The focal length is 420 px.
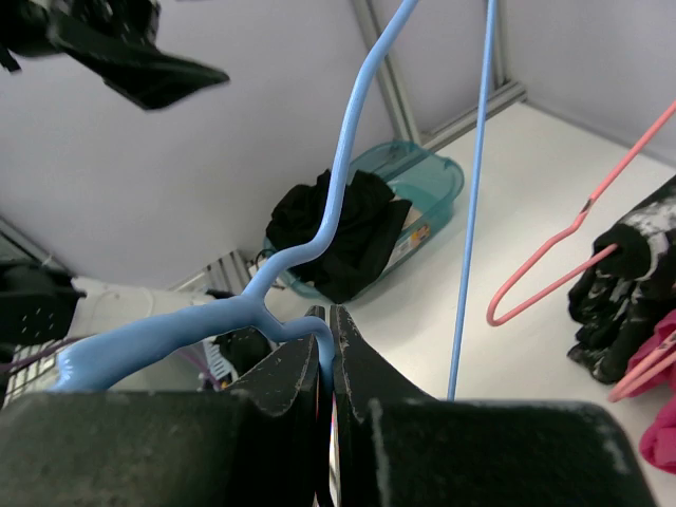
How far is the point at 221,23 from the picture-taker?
65.6 centimetres

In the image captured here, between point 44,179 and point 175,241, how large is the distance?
251 millimetres

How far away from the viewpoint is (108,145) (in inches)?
27.59

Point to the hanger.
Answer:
(340,161)

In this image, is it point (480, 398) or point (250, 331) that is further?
point (250, 331)

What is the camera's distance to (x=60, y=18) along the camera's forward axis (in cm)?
28.1

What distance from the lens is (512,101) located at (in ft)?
3.04

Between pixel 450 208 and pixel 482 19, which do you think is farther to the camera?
pixel 482 19

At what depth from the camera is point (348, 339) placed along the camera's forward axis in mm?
107

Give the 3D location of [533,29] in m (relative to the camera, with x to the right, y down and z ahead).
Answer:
(0.382, -0.444, 0.797)

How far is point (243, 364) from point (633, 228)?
56.4 centimetres

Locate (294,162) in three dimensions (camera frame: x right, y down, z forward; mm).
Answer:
(-90, -195, 851)

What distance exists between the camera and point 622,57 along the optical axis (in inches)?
26.26

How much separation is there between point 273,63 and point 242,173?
215 millimetres

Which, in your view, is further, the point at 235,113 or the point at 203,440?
the point at 235,113

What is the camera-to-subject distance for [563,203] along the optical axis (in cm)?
69.7

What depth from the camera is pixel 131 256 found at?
0.84 meters

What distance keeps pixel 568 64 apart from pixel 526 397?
627 millimetres
